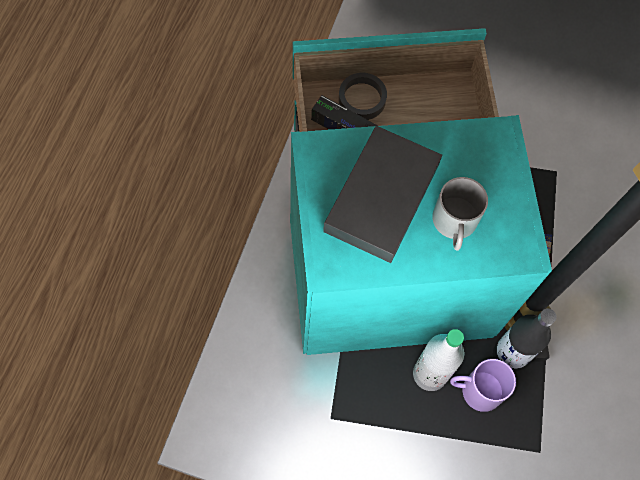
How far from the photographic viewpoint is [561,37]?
2215 mm

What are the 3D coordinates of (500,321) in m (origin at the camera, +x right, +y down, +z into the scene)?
(0.372, 0.168, 1.792)

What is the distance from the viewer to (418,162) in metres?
1.537

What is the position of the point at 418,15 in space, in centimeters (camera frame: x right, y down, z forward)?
(25.2, -57.4, 222.4)

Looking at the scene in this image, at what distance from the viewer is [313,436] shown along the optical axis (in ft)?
5.988

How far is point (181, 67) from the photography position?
3.000m

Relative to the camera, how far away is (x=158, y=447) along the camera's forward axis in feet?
8.294

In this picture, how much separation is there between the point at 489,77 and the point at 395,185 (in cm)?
35.2

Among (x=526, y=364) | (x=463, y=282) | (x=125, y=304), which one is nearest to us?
(x=463, y=282)

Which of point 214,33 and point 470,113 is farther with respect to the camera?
point 214,33

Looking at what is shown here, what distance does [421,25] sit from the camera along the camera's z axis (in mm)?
2213

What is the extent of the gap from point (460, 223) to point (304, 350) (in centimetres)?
54.6

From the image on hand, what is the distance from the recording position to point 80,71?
2980mm

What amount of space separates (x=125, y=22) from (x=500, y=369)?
6.344 ft

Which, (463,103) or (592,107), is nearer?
(463,103)

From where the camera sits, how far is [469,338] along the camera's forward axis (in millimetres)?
1900

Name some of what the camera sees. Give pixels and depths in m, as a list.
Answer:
- mug (460, 205): 1.552 m

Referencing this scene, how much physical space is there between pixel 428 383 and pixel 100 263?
131.5 centimetres
